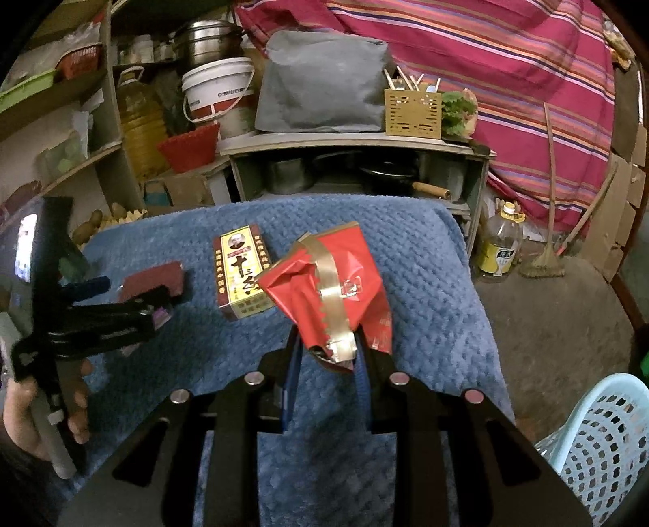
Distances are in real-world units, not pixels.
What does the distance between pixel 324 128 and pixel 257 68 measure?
0.476m

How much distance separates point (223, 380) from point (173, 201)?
27.46 inches

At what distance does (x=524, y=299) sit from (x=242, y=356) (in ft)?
3.486

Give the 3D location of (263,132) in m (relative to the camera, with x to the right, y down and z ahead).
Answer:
(-0.236, -0.511, 0.835)

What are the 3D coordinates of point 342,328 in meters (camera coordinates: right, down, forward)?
(0.008, 0.028, 0.108)

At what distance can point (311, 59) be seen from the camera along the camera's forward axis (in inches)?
20.68

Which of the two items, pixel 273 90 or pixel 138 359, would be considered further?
pixel 273 90

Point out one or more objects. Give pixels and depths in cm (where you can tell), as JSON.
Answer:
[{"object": "crumpled red wrapper", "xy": [325, 280], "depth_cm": 12.0}, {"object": "blue knitted cloth", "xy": [426, 292], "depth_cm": 20.3}, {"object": "pale blue perforated basket", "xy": [600, 446]}]

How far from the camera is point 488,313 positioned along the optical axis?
30.02 inches

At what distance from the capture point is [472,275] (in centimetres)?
91.6

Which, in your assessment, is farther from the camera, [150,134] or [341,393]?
[150,134]

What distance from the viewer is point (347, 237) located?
0.143 meters

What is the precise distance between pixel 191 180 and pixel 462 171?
76.0cm

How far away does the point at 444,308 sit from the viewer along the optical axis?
187mm

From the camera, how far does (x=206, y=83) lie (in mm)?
638

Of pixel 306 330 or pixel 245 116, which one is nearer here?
pixel 306 330

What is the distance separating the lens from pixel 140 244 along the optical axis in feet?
1.081

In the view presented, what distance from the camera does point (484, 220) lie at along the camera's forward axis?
0.847m
